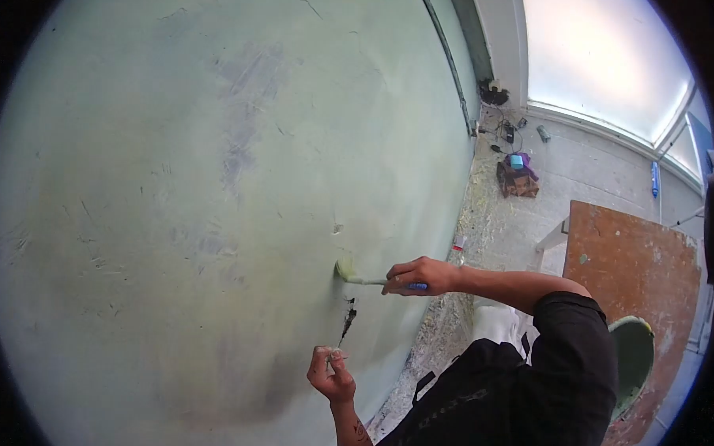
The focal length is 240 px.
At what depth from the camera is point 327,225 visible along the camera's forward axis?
0.442m

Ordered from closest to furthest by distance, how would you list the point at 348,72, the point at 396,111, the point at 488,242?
the point at 348,72
the point at 396,111
the point at 488,242

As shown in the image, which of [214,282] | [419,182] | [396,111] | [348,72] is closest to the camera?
[214,282]

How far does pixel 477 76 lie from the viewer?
1174 mm

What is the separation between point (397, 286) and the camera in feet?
1.391

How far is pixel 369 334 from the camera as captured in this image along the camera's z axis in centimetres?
72.5

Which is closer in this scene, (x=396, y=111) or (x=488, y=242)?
(x=396, y=111)

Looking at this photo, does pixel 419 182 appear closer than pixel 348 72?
No

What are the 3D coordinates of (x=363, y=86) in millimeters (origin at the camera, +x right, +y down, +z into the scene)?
(13, -265, 415)

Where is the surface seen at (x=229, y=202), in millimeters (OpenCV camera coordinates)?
(-158, -27, 271)

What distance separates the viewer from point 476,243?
1.322 meters

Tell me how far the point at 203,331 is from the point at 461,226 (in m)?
1.423

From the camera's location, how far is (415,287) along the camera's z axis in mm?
414

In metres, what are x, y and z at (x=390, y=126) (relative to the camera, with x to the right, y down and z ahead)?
(0.079, -0.226, 0.529)

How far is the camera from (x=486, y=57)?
3.228 ft

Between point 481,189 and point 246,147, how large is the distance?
145.2cm

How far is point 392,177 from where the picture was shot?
594 mm

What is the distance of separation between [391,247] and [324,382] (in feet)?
1.426

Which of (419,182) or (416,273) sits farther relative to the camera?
(419,182)

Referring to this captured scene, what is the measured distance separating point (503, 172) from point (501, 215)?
0.268 m

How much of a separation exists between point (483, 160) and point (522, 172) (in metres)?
0.283

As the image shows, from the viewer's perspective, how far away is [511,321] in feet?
1.869

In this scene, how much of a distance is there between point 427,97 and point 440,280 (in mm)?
556
